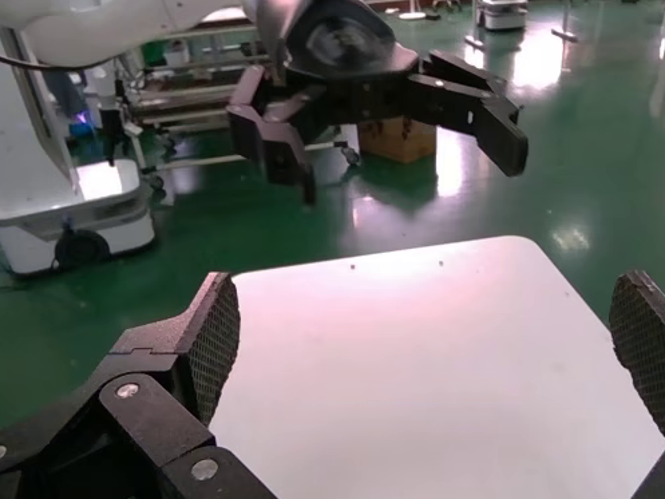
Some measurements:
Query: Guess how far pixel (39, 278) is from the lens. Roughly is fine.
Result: 8ft.
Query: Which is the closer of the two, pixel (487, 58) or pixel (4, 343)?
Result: Pixel (4, 343).
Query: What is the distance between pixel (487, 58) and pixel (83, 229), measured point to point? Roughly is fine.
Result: 12ft.
